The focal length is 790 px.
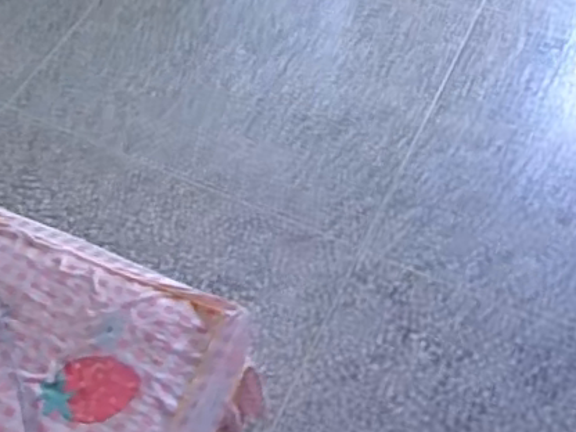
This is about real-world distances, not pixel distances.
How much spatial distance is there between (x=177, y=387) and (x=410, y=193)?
1.02 metres

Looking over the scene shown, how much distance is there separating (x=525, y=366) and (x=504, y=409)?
0.365ft

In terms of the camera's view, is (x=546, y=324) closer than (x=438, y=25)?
Yes

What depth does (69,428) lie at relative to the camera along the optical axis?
3.487 feet

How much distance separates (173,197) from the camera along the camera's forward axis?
1956 mm

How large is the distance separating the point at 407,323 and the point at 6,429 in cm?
96.1

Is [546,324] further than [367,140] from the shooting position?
No

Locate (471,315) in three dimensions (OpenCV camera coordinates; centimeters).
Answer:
(39.8, 21.8, 178.1)

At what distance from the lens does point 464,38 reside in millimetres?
2306

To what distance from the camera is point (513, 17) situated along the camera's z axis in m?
2.38

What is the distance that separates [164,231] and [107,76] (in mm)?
563

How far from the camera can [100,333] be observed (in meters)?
1.16

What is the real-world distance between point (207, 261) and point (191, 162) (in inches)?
12.36

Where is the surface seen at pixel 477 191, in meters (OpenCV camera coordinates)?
(0.455, -0.057, 1.992)

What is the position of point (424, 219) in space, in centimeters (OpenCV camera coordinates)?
(32.1, 1.0, 193.6)

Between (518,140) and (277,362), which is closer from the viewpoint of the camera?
(277,362)

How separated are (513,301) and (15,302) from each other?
110.5 centimetres

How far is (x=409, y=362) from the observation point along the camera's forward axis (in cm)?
171.1

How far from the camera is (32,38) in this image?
2.29 m

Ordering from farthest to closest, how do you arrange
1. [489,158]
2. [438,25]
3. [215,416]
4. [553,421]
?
[438,25]
[489,158]
[553,421]
[215,416]

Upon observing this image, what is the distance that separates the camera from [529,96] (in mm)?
2202

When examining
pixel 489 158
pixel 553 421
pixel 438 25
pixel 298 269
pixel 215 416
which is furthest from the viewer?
pixel 438 25

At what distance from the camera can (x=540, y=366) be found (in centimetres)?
171.7
